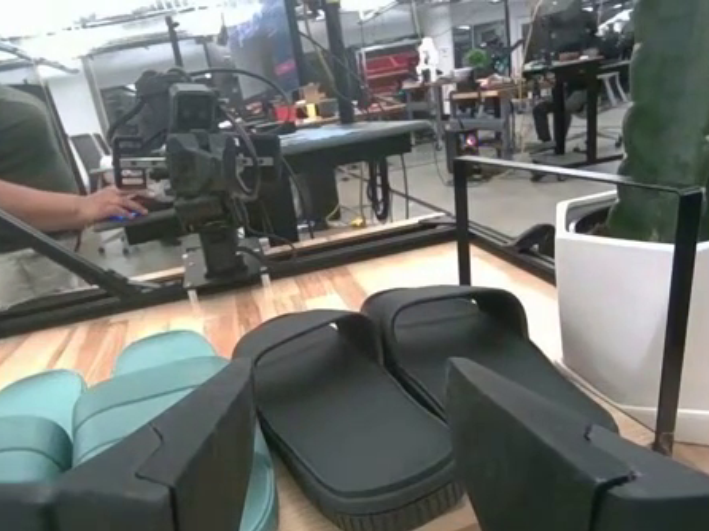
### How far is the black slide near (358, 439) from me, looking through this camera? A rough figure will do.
The camera is 25 centimeters from the black slide near (358, 439).

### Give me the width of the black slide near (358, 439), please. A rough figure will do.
Somewhere near 7 centimeters.

